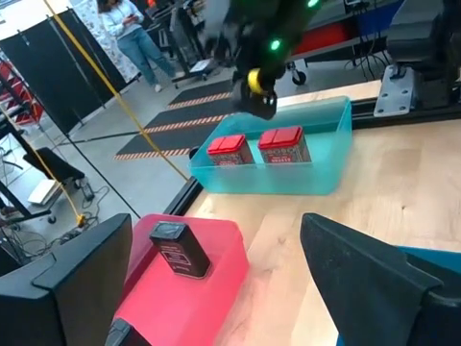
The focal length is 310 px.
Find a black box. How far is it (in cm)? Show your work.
Position in the image: (171, 235)
Opposite edges: (161, 222), (201, 277)
Apparent size = sqrt((201 - 161)**2 + (277 - 222)**2) = 68 px
Physical size ~ 9.4 cm
Distance from the camera = focal length * physical size / apparent size = 310 * 9.4 / 68 = 42.9 cm
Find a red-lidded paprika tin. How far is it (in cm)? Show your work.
Position in the image: (282, 145)
Opposite edges: (259, 149), (305, 143)
Apparent size = sqrt((305 - 259)**2 + (149 - 143)**2) = 46 px
Physical size ~ 7.0 cm
Distance from the camera = focal length * physical size / apparent size = 310 * 7.0 / 46 = 47.2 cm
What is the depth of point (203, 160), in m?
0.592
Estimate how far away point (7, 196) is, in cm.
290.8
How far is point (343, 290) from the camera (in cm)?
8.2
